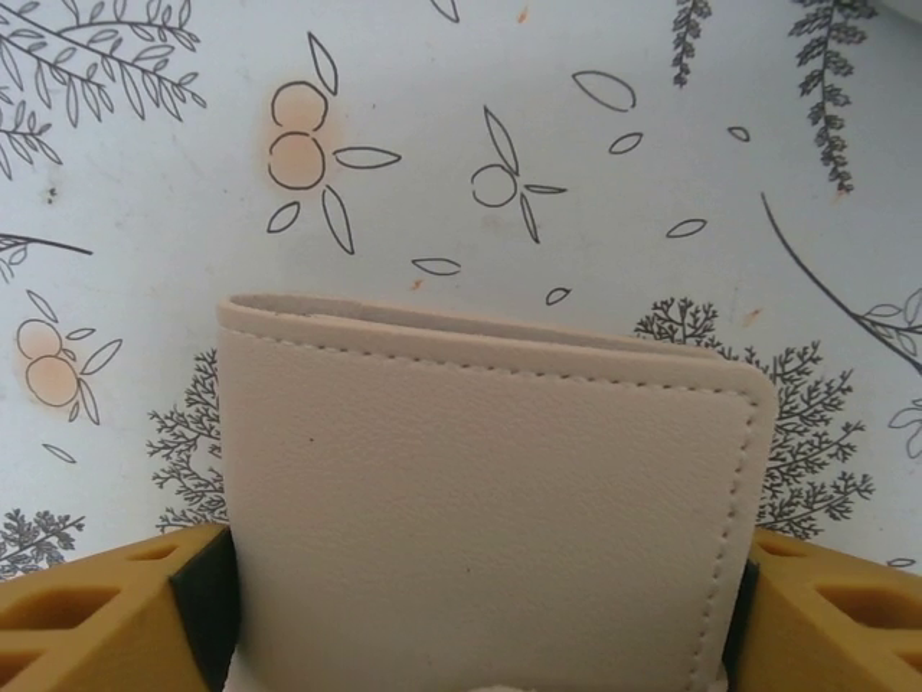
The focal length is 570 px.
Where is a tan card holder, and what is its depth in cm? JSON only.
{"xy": [490, 492], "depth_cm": 7.2}
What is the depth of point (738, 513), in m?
0.071
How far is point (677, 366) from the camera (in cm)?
6.7
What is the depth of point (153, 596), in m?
0.068
